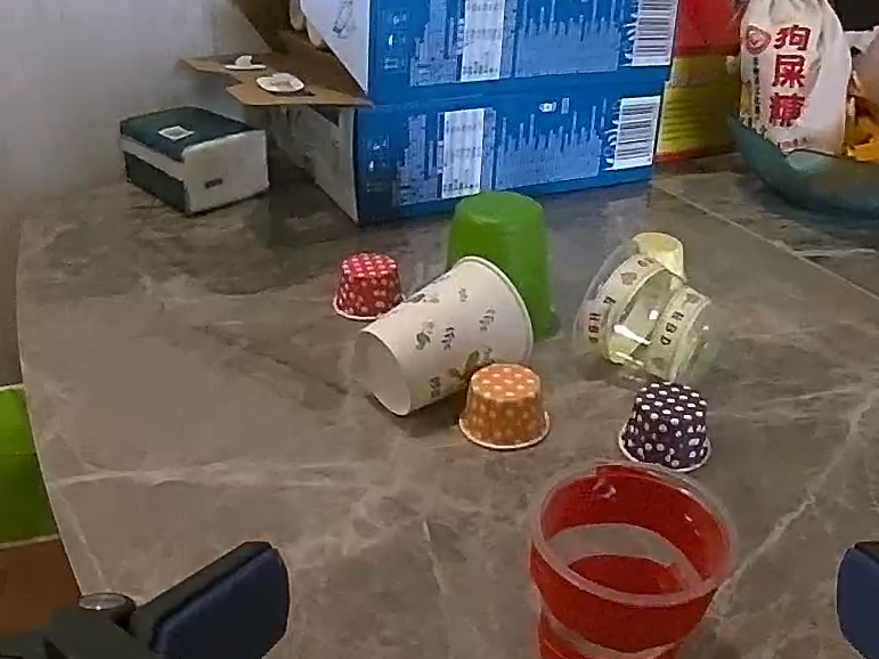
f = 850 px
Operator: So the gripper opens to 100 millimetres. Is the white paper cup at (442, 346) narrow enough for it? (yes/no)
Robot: yes
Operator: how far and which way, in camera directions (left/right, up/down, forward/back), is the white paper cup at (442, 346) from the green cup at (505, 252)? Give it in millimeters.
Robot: left: 28; down: 56; back: 64
